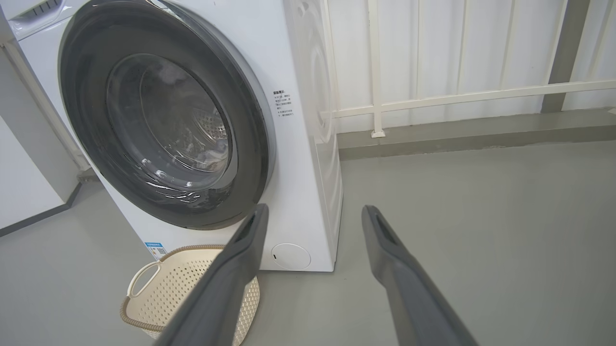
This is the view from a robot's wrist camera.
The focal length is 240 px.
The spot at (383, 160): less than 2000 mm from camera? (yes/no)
yes
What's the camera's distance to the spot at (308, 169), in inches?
18.5 in
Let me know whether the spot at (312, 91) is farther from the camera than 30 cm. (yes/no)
yes
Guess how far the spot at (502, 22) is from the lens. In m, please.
0.943 m
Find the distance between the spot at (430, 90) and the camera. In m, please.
1.105 m
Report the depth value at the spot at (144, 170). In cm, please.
55.7 cm
